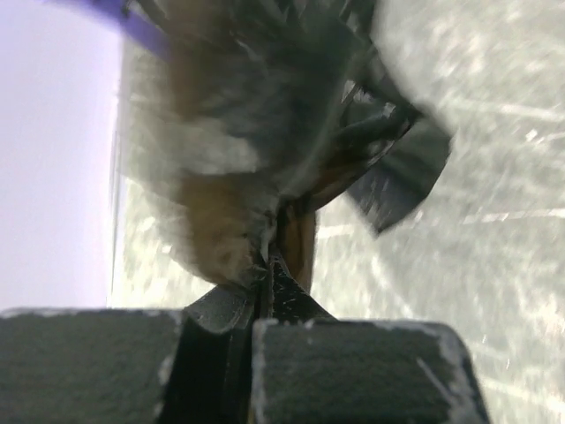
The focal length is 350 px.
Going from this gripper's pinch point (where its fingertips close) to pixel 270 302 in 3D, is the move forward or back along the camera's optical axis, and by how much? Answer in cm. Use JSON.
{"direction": "back", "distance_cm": 6.2}

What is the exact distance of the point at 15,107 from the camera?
1.536 feet

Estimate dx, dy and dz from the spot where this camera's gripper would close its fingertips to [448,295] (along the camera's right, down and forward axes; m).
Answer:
(0.188, 0.070, 0.223)

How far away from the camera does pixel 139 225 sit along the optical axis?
55.5 centimetres

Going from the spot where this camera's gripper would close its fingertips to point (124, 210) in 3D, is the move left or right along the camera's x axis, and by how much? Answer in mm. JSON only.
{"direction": "left", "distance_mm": 255}

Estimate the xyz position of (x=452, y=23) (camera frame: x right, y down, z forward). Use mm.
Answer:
(209, -233, 417)

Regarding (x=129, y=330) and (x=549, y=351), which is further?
(x=549, y=351)

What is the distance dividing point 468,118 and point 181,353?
17.28 inches

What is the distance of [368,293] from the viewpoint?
404mm

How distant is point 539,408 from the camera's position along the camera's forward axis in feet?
1.077

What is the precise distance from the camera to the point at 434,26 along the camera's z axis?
42.4 centimetres

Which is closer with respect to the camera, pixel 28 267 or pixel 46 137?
pixel 28 267

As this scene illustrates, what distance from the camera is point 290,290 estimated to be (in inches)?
3.77

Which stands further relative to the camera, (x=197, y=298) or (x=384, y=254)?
(x=197, y=298)

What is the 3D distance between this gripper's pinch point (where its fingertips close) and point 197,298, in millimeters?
376

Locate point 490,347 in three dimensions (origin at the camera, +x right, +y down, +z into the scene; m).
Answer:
(0.214, 0.137, 0.350)

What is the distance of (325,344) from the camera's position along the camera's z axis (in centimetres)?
3.3

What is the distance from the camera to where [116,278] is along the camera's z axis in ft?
1.828

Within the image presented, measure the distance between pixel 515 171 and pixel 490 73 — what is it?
0.118 meters

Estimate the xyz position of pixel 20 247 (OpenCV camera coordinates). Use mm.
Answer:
(-348, 45, 456)

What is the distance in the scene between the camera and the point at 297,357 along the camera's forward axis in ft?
0.104

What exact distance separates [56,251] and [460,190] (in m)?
0.551

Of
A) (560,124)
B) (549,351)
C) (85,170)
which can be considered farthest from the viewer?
(85,170)

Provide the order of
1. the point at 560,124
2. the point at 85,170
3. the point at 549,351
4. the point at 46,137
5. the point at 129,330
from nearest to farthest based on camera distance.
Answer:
the point at 129,330 < the point at 549,351 < the point at 560,124 < the point at 46,137 < the point at 85,170

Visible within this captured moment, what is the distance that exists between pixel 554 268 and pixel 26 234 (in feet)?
2.075

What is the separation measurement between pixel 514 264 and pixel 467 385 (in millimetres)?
395

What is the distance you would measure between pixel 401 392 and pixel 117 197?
2.070 ft
